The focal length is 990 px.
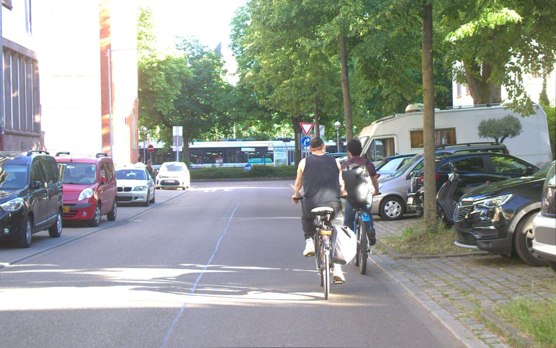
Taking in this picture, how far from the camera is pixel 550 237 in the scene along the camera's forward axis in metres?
10.8

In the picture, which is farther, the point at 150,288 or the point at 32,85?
the point at 32,85

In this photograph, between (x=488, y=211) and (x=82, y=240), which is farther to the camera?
(x=82, y=240)

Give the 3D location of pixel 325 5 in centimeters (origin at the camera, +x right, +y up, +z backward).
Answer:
(134, 440, -2674)

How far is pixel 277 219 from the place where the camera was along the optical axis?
26518 millimetres

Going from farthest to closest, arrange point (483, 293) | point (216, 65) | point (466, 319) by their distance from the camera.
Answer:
point (216, 65)
point (483, 293)
point (466, 319)

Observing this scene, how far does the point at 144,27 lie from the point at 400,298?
52.7 metres

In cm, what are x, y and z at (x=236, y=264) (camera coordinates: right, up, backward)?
(-57, -134, -1432)

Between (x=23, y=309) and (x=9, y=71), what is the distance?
21083mm

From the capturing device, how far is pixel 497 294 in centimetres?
1055

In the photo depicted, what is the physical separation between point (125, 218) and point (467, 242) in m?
16.7

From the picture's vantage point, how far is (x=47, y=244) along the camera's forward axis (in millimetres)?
18981

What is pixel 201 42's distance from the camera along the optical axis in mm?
76645

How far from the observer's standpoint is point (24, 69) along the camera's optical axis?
1279 inches

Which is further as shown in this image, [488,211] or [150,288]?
[488,211]

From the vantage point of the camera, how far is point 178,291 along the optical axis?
11.3m

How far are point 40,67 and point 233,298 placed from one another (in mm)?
25655

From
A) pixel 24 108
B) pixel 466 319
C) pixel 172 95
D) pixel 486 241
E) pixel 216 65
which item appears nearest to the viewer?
pixel 466 319

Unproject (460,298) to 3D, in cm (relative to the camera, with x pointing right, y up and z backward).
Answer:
(194, -134, -1044)

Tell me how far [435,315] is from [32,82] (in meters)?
26.2

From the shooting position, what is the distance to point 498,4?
13.9 meters

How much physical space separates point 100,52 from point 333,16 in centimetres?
2465

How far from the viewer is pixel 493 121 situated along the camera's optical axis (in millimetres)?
30505
